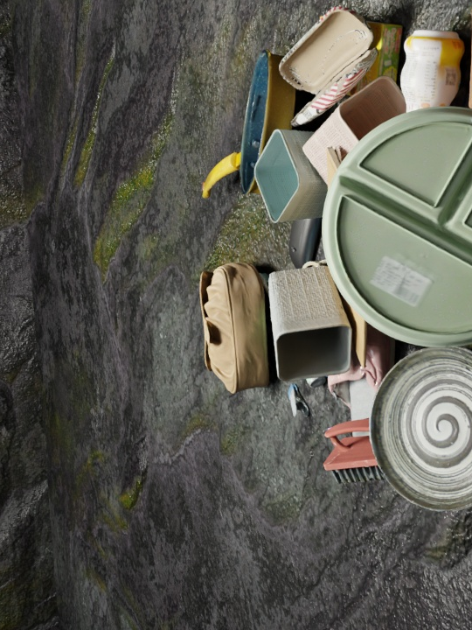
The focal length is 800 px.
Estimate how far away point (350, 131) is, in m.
0.88
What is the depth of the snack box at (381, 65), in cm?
97.6
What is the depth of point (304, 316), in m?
0.94
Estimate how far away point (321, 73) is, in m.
0.91
